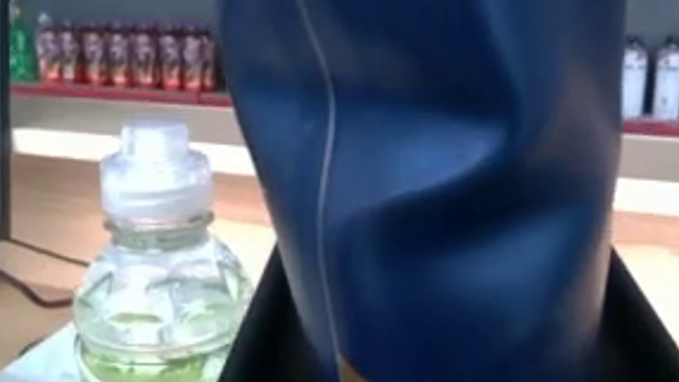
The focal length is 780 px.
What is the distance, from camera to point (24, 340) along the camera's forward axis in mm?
691

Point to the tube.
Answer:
[414,131]

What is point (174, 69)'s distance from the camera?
6.937ft

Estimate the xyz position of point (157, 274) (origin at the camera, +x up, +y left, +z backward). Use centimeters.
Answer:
(-3.0, 6.4, -28.2)

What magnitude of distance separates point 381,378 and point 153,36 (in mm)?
2132

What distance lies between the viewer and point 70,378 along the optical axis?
35.1 cm

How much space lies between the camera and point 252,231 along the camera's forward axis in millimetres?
676

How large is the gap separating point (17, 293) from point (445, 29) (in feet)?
2.64

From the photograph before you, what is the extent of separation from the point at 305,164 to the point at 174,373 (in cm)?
24.0

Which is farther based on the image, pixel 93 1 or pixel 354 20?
pixel 93 1

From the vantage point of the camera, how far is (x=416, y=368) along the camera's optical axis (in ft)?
0.21

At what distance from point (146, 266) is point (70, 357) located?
11.4cm

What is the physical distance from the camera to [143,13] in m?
2.32

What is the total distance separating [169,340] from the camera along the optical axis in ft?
0.93

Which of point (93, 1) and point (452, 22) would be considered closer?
point (452, 22)

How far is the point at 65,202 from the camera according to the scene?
0.75 metres

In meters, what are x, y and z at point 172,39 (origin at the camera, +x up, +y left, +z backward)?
(0.401, 0.437, -2.101)
